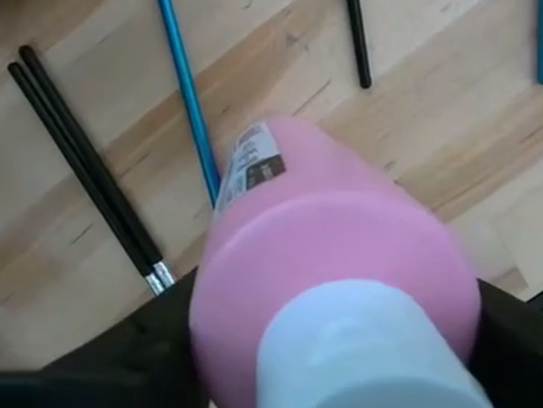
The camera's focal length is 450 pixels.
<question>Which one is farther, camera-wise: the surface at (209, 267) or the surface at (450, 50)?</question>
<answer>surface at (450, 50)</answer>
<question>Of the surface at (92, 218) and the surface at (89, 350), which sits deeper in the scene?</question>
<answer>surface at (92, 218)</answer>
<question>Does the camera see the surface at (297, 206) at a greater distance than the surface at (11, 71)? Reply YES or NO.</question>
<answer>NO</answer>
<question>From the camera, how far is the surface at (272, 171)? (Unit: inches) Leave out the unit.</question>
<answer>3.8</answer>
